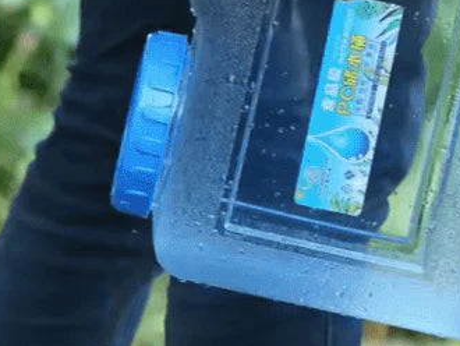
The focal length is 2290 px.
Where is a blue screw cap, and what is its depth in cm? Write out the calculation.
Location: (149, 123)
Edge pixels: (128, 212), (170, 32)
Size in pixels = sqrt((170 - 128)^2 + (212 - 32)^2) = 185 px
Real size ≈ 11.4 cm
Distance from the camera = focal length * real size / size in pixels = 2290 * 11.4 / 185 = 141.1 cm
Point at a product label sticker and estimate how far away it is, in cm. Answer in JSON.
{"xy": [347, 105], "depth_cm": 141.7}
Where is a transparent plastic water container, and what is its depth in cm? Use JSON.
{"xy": [350, 78], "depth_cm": 141.8}
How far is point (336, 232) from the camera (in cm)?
144.0
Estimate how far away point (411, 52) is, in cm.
143.2
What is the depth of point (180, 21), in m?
1.543
